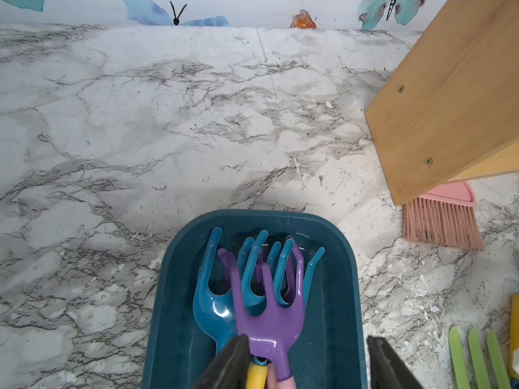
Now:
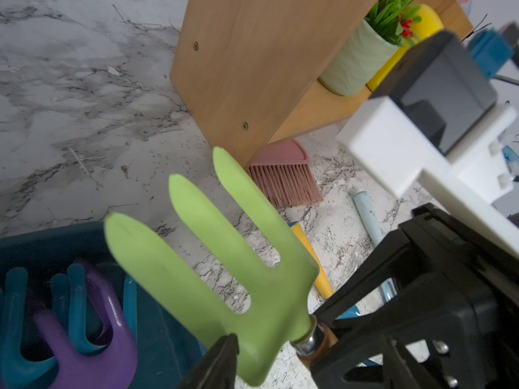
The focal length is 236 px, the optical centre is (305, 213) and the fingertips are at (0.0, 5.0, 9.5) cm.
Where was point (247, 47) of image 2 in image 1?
[457, 94]
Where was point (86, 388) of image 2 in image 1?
[276, 328]
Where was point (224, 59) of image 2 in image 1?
[427, 101]
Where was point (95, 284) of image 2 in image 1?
[294, 257]
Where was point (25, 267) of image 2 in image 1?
[268, 231]
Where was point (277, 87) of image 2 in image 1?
[482, 131]
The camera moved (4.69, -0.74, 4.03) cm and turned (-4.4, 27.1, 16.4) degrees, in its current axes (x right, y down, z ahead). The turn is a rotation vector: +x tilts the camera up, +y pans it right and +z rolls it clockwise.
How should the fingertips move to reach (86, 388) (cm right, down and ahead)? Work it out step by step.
In image 1: (276, 328)
Lens distortion: small
Corrected for the turn = (276, 328) rotated by (4.4, -27.1, -16.4) degrees = (190, 343)
Disparity in x = 190 - 86 = 104 px
Pixels from centre = 190 - 305 = -115 px
Depth = (focal length * move right - pixels from centre * move ahead) / disparity = (236 * 4.69 - (-115) * 4.03) / 104 = (1106.84 - (-463.45)) / 104 = 1570.29 / 104 = 15.1 cm
Right of the camera ≈ -14.1 cm
Down from the camera ≈ 10.5 cm
From the fingertips = (right, down, depth) - fingertips = (-14.1, 10.5, 15.1) - (0.0, 5.0, 9.5) = (-14.1, 5.5, 5.6) cm
Between the fingers? no
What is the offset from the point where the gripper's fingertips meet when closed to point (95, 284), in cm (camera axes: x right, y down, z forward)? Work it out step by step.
In image 1: (294, 257)
Lens distortion: small
Corrected for the turn = (294, 257) rotated by (4.4, -27.1, -16.4) degrees = (186, 262)
Disparity in x = 186 - 95 = 91 px
Pixels from centre = 186 - 305 = -119 px
Depth = (focal length * move right - pixels from centre * move ahead) / disparity = (236 * 4.69 - (-119) * 4.03) / 91 = (1106.84 - (-479.57)) / 91 = 1586.41 / 91 = 17.4 cm
Right of the camera ≈ -15.6 cm
Down from the camera ≈ 4.9 cm
From the fingertips = (right, down, depth) - fingertips = (-15.6, 4.9, 17.4) - (0.0, 5.0, 9.5) = (-15.6, -0.1, 7.9) cm
Between the fingers? no
